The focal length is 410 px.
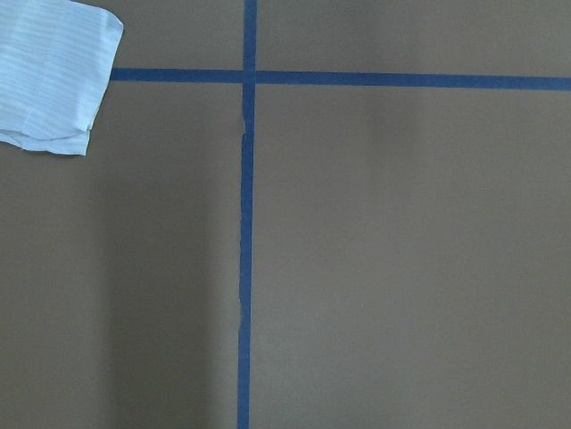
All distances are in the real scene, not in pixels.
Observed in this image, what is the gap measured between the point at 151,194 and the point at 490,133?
28.1 centimetres

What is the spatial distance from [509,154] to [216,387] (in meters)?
0.311

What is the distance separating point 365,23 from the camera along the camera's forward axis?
327 mm

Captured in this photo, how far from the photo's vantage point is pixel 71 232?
338 millimetres

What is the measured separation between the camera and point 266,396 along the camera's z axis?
0.350 metres

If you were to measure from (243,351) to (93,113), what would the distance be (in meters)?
0.229

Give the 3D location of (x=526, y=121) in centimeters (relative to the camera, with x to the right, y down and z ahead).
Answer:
(19.6, -7.4, 33.6)

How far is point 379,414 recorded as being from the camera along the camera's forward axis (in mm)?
352

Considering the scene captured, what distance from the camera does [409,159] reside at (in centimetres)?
33.7

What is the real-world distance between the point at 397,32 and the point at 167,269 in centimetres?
26.7

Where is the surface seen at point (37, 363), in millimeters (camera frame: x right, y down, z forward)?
(-209, 126, 345)

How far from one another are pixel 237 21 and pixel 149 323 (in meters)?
0.255

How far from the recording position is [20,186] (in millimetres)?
334

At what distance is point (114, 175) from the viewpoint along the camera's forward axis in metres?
0.335

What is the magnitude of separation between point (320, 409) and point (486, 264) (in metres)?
0.186

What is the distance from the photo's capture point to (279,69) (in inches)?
12.96

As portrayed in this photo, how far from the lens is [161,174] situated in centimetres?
33.5

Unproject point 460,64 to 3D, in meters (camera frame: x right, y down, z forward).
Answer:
(0.140, -0.119, 0.331)
